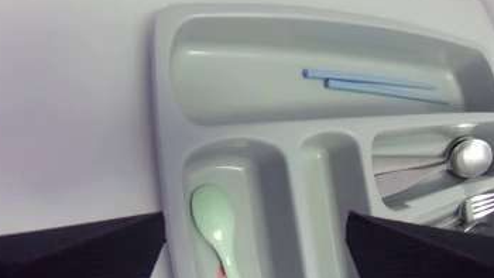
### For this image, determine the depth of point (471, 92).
12.2 in.

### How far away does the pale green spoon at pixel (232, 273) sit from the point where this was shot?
7.2 in.

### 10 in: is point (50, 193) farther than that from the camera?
No.

